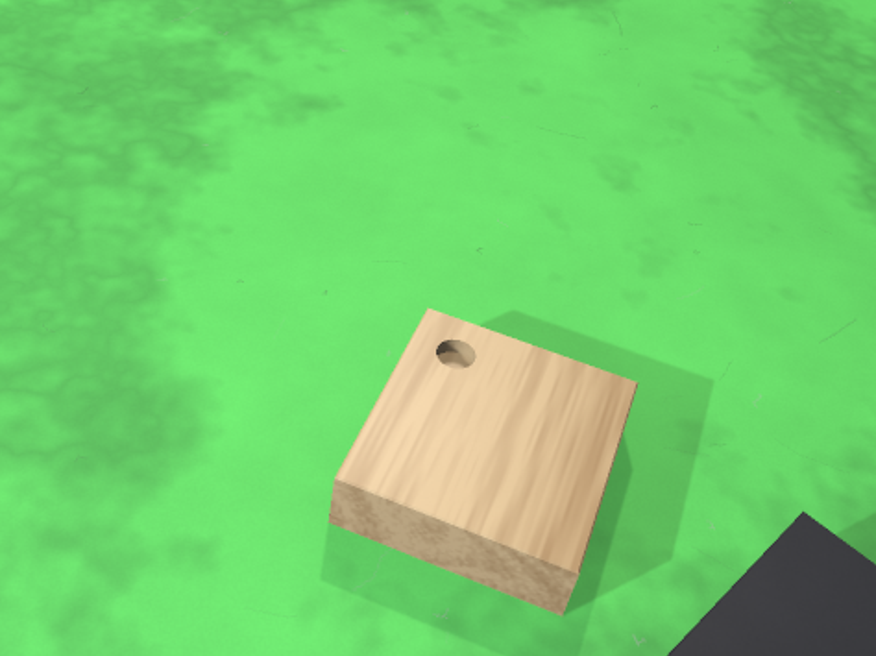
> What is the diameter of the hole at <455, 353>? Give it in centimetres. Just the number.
1.1
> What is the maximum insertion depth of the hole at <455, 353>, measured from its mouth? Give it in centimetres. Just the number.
0.5
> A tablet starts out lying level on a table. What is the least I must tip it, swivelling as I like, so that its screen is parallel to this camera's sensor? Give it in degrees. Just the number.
46
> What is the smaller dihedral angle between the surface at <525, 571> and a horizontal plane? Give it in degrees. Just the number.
90
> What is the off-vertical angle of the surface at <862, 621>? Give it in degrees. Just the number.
90
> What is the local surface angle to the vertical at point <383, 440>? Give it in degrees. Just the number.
90
